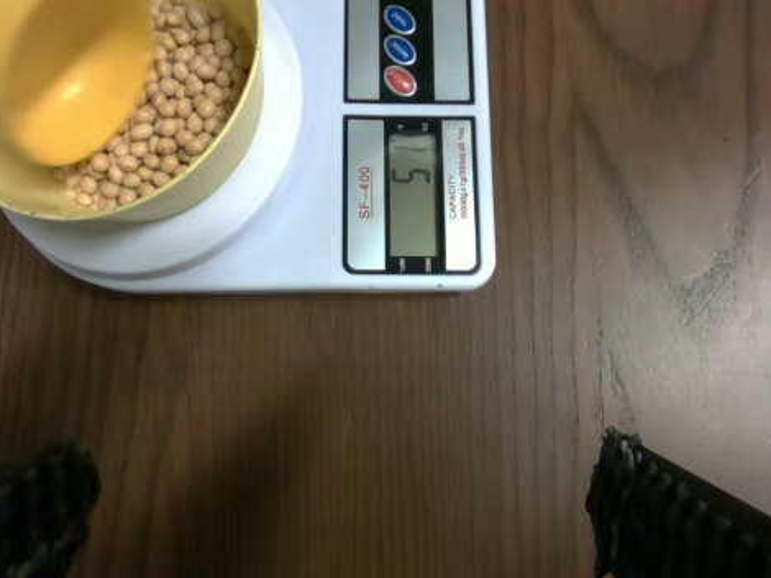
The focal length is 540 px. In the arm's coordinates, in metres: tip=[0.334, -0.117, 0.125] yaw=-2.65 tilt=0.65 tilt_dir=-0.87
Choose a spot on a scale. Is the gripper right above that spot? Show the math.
Scale: at (348, 209)
Where the gripper would land: (390, 421)
Offset right in the picture ≈ -0.016 m
Offset up in the picture ≈ 0.084 m
Picture right, in the arm's axes = (cos(yaw), sin(yaw)) = (cos(-2.65), sin(-2.65)) = (-0.882, -0.472)
Picture up, in the arm's axes = (-sin(yaw), cos(yaw)) = (0.472, -0.882)
Move = offset right × picture right + offset up × picture up = -0.016 × (-0.882, -0.472) + 0.084 × (0.472, -0.882) = (0.054, -0.067) m
Target = tip + move = (0.334, -0.117) + (0.054, -0.067) = (0.388, -0.184) m
Length of the move = √(0.054² + (-0.067)²) = 0.086 m
Lined up (within 0.02 m)? 0.086 ≥ 0.02, so no
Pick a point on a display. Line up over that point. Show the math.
Display: at (414, 148)
Where the gripper would land: (390, 421)
Offset right in the picture ≈ 0.010 m
Offset up in the picture ≈ 0.110 m
Picture right, in the arm's axes = (cos(yaw), sin(yaw)) = (cos(-2.65), sin(-2.65)) = (-0.882, -0.472)
Picture up, in the arm's axes = (-sin(yaw), cos(yaw)) = (0.472, -0.882)
Move = offset right × picture right + offset up × picture up = 0.010 × (-0.882, -0.472) + 0.110 × (0.472, -0.882) = (0.043, -0.102) m
Target = tip + move = (0.334, -0.117) + (0.043, -0.102) = (0.377, -0.219) m
Length of the move = √(0.043² + (-0.102)²) = 0.111 m
Lined up before moving (within 0.02 m)? 0.111 ≥ 0.02, so no
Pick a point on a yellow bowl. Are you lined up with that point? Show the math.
Yellow bowl: at (17, 183)
Where the gripper would land: (390, 421)
Offset right in the picture ≈ -0.127 m
Offset up in the picture ≈ 0.083 m
Picture right, in the arm's axes = (cos(yaw), sin(yaw)) = (cos(-2.65), sin(-2.65)) = (-0.882, -0.472)
Picture up, in the arm's axes = (-sin(yaw), cos(yaw)) = (0.472, -0.882)
Move = offset right × picture right + offset up × picture up = -0.127 × (-0.882, -0.472) + 0.083 × (0.472, -0.882) = (0.151, -0.013) m
Target = tip + move = (0.334, -0.117) + (0.151, -0.013) = (0.485, -0.130) m
Length of the move = √(0.151² + (-0.013)²) = 0.152 m
Lined up (within 0.02 m)? 0.152 ≥ 0.02, so no
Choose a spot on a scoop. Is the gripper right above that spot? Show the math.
Scoop: at (50, 45)
Where the gripper would land: (390, 421)
Offset right in the picture ≈ -0.118 m
Offset up in the picture ≈ 0.132 m
Picture right, in the arm's axes = (cos(yaw), sin(yaw)) = (cos(-2.65), sin(-2.65)) = (-0.882, -0.472)
Picture up, in the arm's axes = (-sin(yaw), cos(yaw)) = (0.472, -0.882)
Move = offset right × picture right + offset up × picture up = -0.118 × (-0.882, -0.472) + 0.132 × (0.472, -0.882) = (0.166, -0.061) m
Target = tip + move = (0.334, -0.117) + (0.166, -0.061) = (0.500, -0.178) m
Length of the move = √(0.166² + (-0.061)²) = 0.177 m
Lined up (within 0.02 m)? 0.177 ≥ 0.02, so no
